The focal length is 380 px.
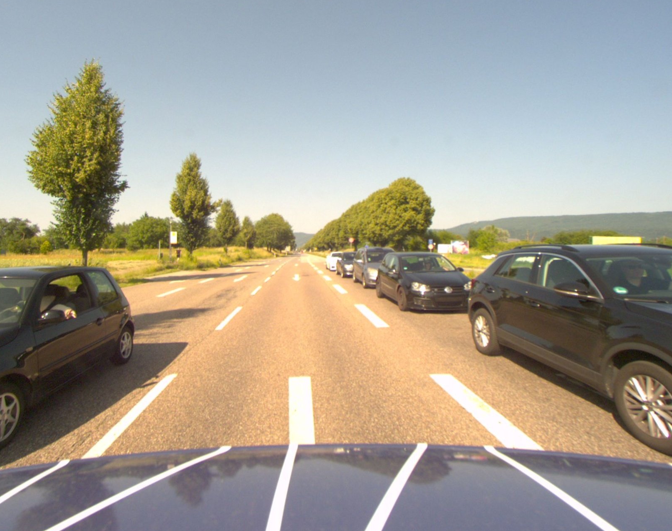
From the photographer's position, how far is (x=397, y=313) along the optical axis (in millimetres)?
9987

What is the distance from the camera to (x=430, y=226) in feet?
268

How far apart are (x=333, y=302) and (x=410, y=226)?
234ft

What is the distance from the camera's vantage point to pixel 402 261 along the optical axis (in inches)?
419

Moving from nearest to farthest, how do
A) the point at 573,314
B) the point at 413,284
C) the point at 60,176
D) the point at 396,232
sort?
the point at 573,314 < the point at 413,284 < the point at 60,176 < the point at 396,232

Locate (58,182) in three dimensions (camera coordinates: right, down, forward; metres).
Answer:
(-12.84, -3.81, 16.15)

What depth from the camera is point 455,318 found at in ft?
30.8

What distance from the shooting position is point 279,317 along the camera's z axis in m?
9.46

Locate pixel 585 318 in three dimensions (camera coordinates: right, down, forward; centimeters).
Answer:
(222, 47, 373)

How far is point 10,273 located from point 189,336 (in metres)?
19.3

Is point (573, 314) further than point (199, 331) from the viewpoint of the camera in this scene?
No

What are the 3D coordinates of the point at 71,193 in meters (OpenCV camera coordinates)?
(-12.29, -3.34, 16.29)

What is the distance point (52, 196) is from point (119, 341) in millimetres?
16409

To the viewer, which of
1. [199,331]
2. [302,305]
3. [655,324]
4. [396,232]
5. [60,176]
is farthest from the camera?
[396,232]

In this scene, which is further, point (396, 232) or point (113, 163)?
point (396, 232)

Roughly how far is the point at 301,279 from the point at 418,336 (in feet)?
47.1

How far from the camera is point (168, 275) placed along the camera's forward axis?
26.4 meters

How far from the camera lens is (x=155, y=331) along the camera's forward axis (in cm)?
791

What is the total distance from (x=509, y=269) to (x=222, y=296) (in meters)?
10.6

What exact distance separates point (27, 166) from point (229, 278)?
11.7m

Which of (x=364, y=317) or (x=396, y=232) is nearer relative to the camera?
(x=364, y=317)

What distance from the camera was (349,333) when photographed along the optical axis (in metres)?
7.63

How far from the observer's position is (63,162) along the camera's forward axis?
16003 mm
